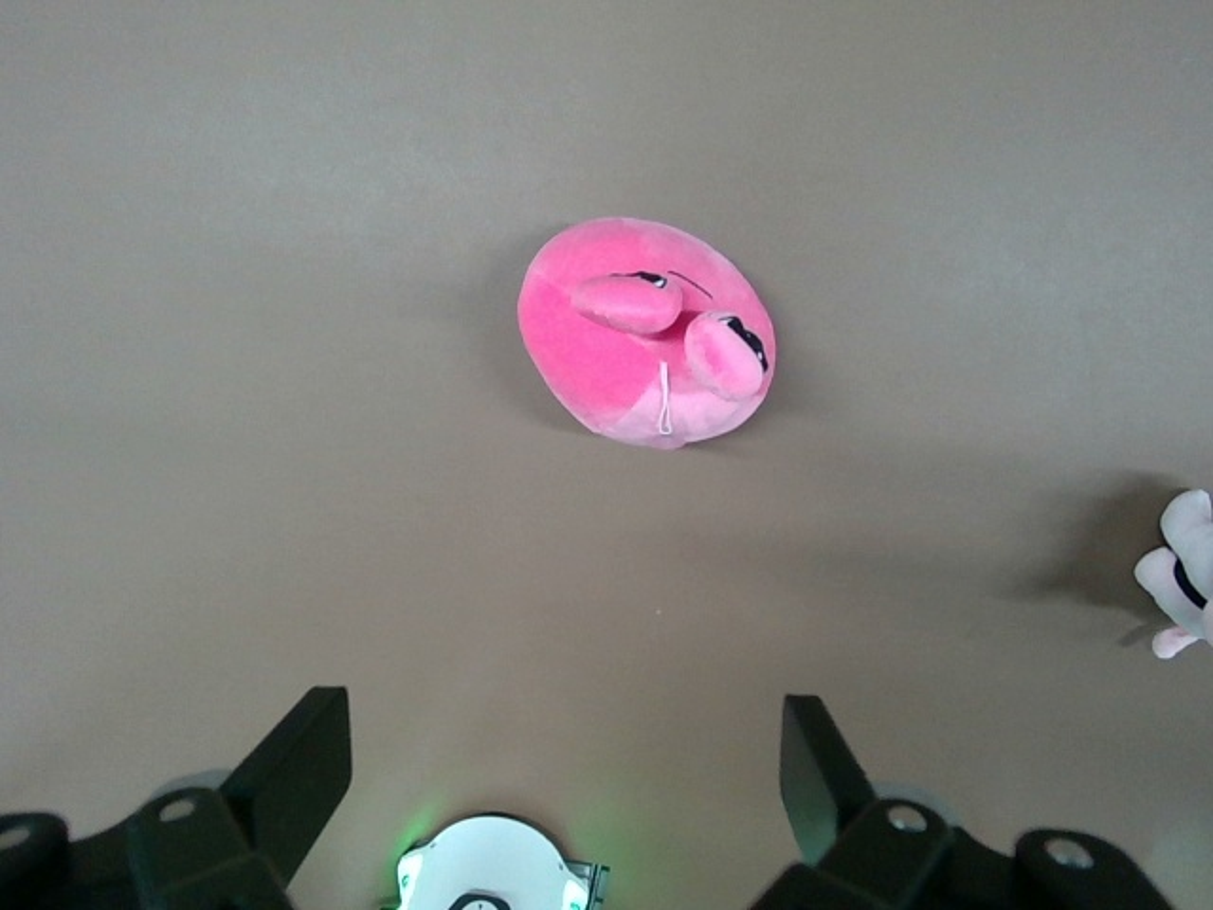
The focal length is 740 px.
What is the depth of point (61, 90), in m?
0.570
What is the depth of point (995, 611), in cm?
63.0
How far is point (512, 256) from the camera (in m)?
0.582
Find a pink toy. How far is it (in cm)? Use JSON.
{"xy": [647, 330], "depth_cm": 42.2}
